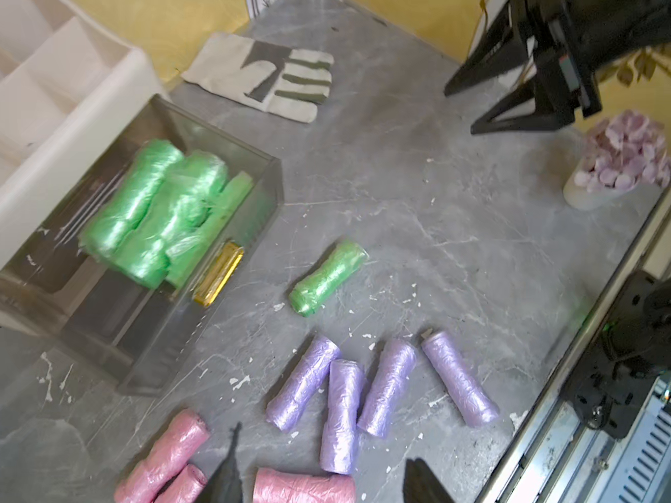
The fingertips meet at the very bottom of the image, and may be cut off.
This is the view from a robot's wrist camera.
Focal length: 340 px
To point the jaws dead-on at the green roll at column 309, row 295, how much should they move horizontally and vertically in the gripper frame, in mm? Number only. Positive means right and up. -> [-9, -107]
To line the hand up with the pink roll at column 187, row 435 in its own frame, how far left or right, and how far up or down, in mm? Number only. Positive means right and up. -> [-138, -208]
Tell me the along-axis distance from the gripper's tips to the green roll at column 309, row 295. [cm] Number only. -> 29.8
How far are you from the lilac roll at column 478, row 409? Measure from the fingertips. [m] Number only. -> 0.324
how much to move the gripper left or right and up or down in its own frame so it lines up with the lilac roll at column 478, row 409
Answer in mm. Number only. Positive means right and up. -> [171, -185]
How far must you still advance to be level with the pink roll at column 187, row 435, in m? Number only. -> 0.194
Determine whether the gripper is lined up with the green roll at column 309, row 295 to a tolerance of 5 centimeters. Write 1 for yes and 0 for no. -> 0
